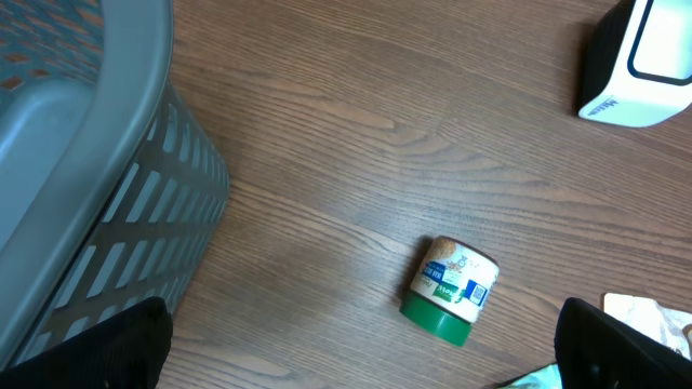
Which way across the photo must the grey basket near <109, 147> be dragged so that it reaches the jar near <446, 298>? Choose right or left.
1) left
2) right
2
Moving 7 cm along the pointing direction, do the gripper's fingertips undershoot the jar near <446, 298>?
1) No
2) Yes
2
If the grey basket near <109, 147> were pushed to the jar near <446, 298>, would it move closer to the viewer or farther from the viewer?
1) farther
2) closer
1
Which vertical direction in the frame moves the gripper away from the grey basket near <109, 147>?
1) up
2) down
2
